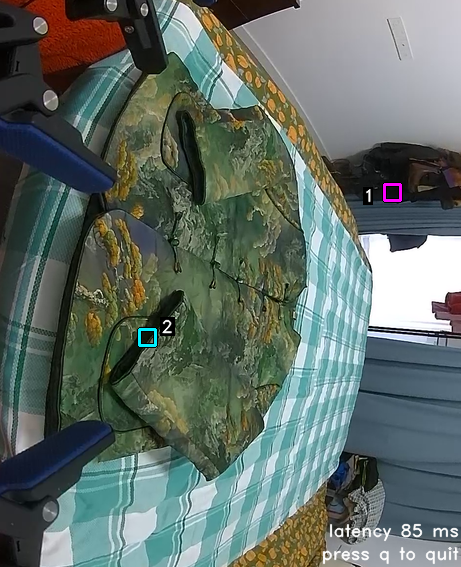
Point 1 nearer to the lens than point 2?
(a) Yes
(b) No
b
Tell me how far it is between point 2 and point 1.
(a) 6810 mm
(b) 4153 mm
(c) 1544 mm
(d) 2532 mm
d
